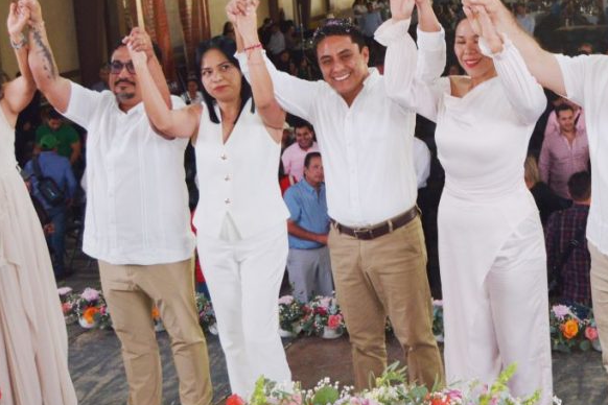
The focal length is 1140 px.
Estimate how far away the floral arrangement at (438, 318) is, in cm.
490.2
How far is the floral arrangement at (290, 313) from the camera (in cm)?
487.1
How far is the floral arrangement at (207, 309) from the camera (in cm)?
448.0
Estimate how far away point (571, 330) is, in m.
4.645
